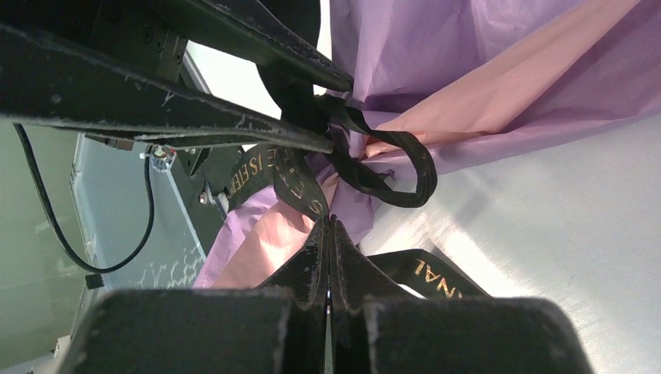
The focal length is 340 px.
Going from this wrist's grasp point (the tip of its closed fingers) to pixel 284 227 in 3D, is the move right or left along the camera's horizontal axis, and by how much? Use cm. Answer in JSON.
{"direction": "left", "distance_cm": 2.3}

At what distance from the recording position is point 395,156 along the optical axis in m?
0.149

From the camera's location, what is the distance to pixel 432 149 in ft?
0.454

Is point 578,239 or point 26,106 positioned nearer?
point 26,106

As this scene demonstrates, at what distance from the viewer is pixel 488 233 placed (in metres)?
0.162

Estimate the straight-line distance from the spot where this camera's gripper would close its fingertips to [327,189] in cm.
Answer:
1.8

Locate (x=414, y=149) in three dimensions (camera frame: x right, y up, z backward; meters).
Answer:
(0.029, 0.013, -0.122)

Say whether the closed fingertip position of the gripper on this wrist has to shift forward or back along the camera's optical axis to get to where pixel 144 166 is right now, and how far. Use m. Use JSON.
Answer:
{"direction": "forward", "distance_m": 0.308}

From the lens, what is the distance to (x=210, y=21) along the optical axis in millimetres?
110

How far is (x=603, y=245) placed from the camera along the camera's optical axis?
0.132 m

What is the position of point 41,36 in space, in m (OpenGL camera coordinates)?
(-0.067, 0.035, -0.077)

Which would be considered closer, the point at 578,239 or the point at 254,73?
the point at 578,239

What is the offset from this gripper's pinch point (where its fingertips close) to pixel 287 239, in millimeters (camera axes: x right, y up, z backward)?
(-21, -9, -18)

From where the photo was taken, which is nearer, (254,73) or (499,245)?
(499,245)

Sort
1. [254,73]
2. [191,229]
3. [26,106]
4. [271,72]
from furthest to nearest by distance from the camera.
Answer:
[191,229], [254,73], [271,72], [26,106]

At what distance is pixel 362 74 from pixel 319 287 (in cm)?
8.5

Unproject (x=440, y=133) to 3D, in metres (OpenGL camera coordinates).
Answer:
(0.041, 0.021, -0.129)

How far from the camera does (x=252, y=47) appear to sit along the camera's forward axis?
0.121 m

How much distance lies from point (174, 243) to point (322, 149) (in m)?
0.325

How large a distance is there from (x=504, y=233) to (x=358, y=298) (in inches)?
4.50

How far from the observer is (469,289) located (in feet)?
0.522

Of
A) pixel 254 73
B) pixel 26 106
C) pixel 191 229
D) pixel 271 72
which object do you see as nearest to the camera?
pixel 26 106

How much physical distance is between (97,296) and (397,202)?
726 millimetres

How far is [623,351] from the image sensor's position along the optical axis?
0.425 ft

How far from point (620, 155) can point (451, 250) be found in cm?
8.1

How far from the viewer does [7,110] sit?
0.074 m

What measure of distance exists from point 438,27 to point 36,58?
121 mm
